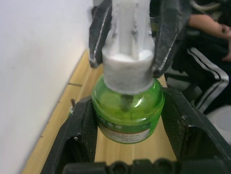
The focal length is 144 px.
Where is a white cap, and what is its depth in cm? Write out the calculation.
Location: (127, 69)
Edge pixels: (103, 47), (154, 47)
Apparent size = 154 - 103 = 51 px
True size: about 2.2 cm
Depth = focal length * true size / apparent size = 144 * 2.2 / 51 = 6.2 cm
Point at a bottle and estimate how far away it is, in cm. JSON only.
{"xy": [126, 112], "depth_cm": 6.9}
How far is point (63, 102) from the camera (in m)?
0.336
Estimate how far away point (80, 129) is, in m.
0.063
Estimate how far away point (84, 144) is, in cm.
6.2
